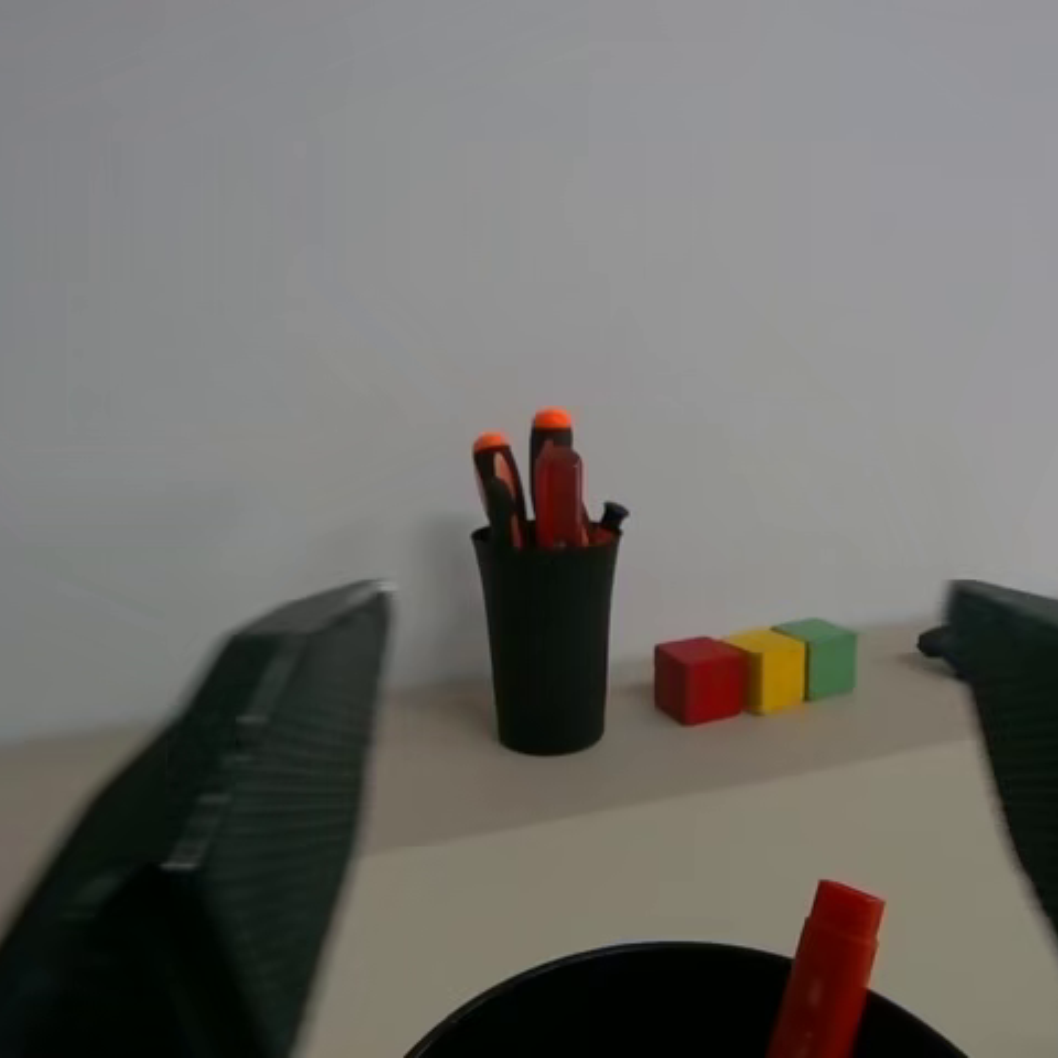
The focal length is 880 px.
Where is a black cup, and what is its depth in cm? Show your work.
Location: (532, 671)
Edges: (491, 640), (607, 648)
Size in pixels = √((607 - 491)² + (648 - 640)²) = 116 px
True size ≈ 6.3 cm
Depth = focal length · true size / size in pixels = 880 · 6.3 / 116 = 47.8 cm
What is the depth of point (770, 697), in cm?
52.3
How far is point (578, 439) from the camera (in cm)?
57.5
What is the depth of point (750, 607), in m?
0.641
